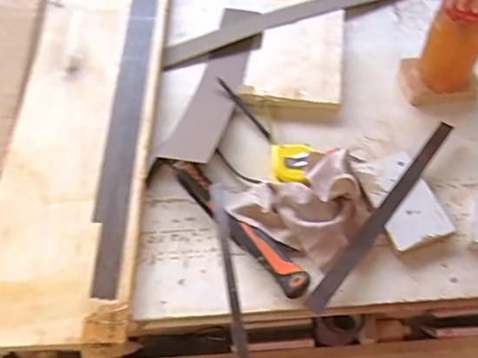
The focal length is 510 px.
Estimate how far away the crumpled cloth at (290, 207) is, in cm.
64.0
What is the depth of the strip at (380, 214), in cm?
65.1
